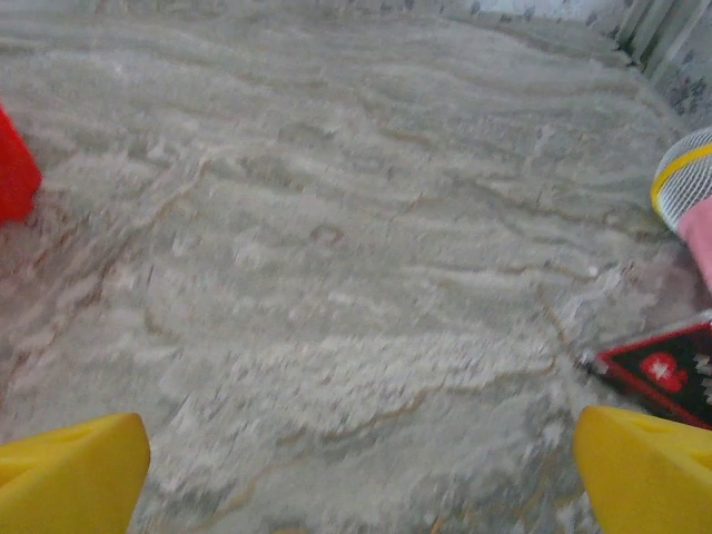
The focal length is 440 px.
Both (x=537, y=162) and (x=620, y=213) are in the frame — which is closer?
(x=620, y=213)

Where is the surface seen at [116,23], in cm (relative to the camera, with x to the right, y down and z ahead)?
(-17.4, -17.6, 31.0)

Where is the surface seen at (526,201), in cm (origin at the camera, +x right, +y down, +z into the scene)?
(8.9, -3.4, 22.7)

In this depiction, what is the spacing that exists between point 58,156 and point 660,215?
305 millimetres

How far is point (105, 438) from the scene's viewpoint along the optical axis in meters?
0.08

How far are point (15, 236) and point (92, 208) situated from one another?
0.103 ft

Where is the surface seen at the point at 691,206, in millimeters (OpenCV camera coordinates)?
(154, -28, 199)

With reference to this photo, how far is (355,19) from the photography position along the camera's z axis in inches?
13.77

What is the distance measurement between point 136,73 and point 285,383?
0.753 ft

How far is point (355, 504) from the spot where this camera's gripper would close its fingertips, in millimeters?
52

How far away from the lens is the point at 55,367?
149 mm

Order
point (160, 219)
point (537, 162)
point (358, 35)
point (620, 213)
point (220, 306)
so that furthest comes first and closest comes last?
point (358, 35)
point (537, 162)
point (620, 213)
point (160, 219)
point (220, 306)

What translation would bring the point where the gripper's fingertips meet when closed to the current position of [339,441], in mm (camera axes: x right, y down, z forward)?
(-7, 22, 49)

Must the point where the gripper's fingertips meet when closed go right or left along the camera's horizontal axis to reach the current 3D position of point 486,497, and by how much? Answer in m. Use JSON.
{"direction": "right", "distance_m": 0.039}

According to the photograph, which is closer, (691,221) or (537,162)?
(691,221)

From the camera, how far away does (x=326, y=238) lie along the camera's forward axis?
0.648 ft

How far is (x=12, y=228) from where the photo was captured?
7.27 inches

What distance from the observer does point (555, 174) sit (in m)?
0.24

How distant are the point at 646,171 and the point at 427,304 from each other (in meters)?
0.18

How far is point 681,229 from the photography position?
206mm

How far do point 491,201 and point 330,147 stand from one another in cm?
9.1

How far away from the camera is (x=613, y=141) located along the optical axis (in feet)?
0.89

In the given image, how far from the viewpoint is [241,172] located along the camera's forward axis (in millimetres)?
220

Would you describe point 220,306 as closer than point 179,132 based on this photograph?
Yes

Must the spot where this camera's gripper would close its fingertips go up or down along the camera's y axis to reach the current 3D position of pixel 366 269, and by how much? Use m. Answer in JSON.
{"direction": "up", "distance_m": 0.034}

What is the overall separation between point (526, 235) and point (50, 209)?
221 mm

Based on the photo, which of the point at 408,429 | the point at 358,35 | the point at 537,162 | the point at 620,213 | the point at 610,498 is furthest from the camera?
the point at 358,35
